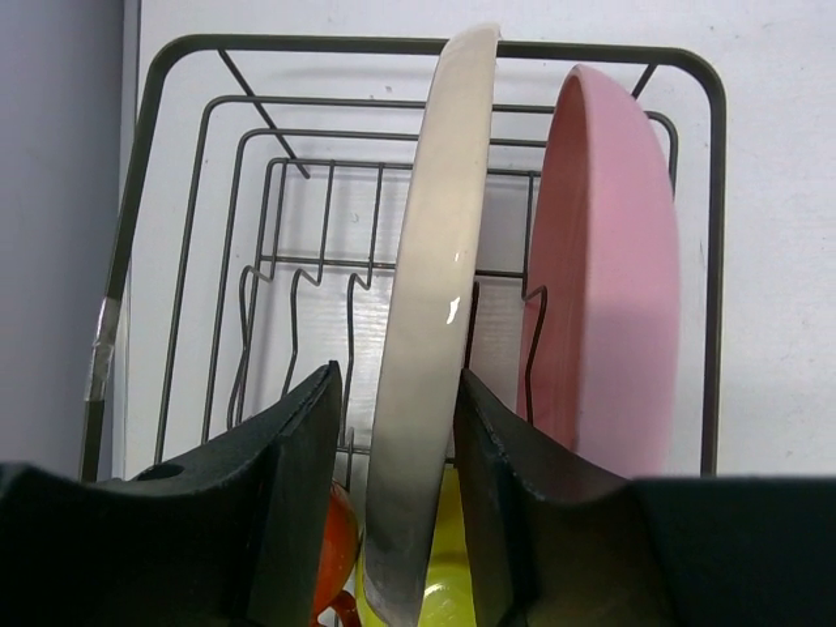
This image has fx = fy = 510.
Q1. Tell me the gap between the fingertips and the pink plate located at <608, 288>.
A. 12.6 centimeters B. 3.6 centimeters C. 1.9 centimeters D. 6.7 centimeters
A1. D

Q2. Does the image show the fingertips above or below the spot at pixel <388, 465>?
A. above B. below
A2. A

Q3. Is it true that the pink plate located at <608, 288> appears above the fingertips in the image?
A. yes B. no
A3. A

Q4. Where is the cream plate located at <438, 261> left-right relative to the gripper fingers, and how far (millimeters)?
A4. Right: 11 millimeters

